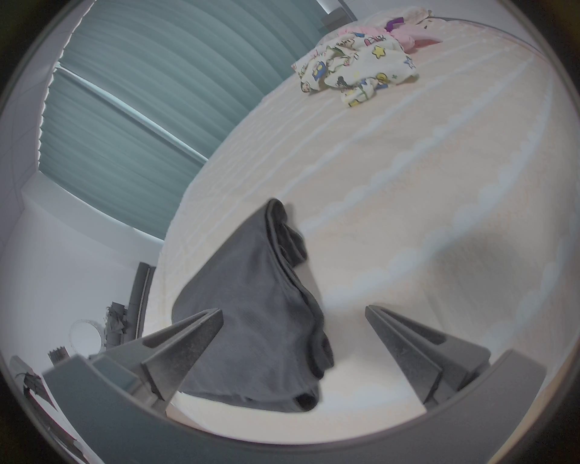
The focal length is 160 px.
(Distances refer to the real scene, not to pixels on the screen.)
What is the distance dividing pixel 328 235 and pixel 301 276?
4.5cm

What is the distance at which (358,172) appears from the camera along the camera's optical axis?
147 mm

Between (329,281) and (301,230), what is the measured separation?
0.207ft

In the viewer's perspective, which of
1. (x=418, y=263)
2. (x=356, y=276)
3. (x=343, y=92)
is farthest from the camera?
(x=343, y=92)

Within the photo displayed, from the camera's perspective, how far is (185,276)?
0.352 m

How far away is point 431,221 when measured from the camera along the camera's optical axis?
8.8 cm

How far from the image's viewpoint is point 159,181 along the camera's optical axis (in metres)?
1.404

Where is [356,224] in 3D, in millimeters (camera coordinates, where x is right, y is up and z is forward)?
(58, 7, 128)

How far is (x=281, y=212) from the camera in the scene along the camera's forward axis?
0.176 m

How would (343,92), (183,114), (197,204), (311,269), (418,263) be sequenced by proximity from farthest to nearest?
1. (183,114)
2. (197,204)
3. (343,92)
4. (311,269)
5. (418,263)

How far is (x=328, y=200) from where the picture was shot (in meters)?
0.158

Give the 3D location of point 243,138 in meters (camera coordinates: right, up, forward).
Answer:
(-0.186, 0.384, 0.568)

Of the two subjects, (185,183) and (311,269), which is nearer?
(311,269)

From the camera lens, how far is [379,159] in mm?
135

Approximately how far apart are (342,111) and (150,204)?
2.293 meters

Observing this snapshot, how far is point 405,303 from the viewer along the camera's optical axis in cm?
8.1

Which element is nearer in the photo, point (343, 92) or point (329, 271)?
point (329, 271)

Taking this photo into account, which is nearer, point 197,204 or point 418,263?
point 418,263

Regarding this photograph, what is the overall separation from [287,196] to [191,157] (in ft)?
5.482

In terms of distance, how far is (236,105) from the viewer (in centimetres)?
110.4

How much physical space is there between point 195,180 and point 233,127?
636 millimetres

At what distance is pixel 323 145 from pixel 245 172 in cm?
22.1

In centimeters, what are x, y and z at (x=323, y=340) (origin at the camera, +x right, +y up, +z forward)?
(2.5, -7.9, 10.0)
